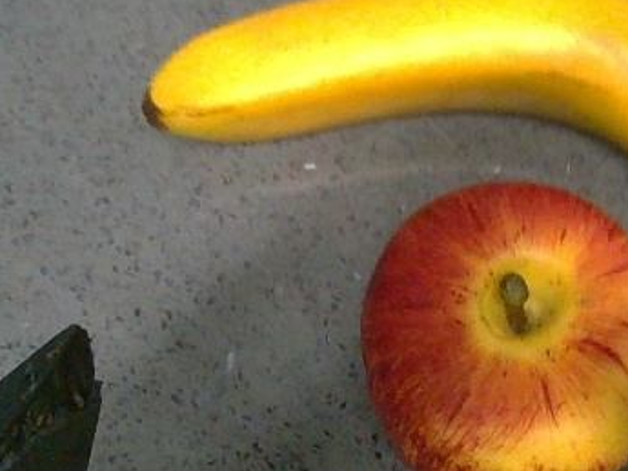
Which side of the banana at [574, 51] is its near side to the gripper, right or left, as the camera sees it?
=> Left.
Would a small move of the gripper to the camera's left take it farther from the banana?
=> Yes.
